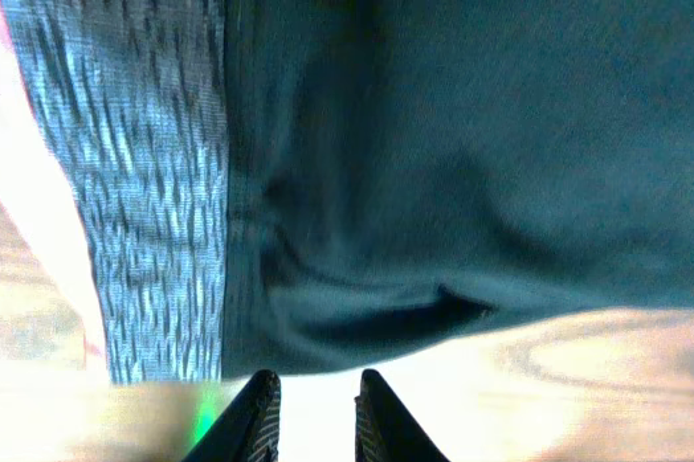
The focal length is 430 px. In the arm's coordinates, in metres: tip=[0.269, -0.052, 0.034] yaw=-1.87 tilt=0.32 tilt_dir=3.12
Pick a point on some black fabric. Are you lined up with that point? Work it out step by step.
Black fabric: at (121, 57)
Spot straight below the gripper: (297, 277)
Offset right in the image ≈ -0.034 m
Offset up in the image ≈ 0.059 m
Image right, in the arm's axes = (cos(yaw), sin(yaw)) = (cos(-1.87), sin(-1.87)) = (-0.295, -0.956)
Image up, in the arm's axes = (-sin(yaw), cos(yaw)) = (0.956, -0.295)
Move = offset right · image right + offset up · image up = -0.034 · (-0.295, -0.956) + 0.059 · (0.956, -0.295) = (0.066, 0.015) m
Target = tip + move = (0.269, -0.052) + (0.066, 0.015) = (0.335, -0.037) m
Distance to move = √(0.066² + 0.015²) = 0.068 m
Lined up (within 0.02 m)? 0.068 ≥ 0.02, so no
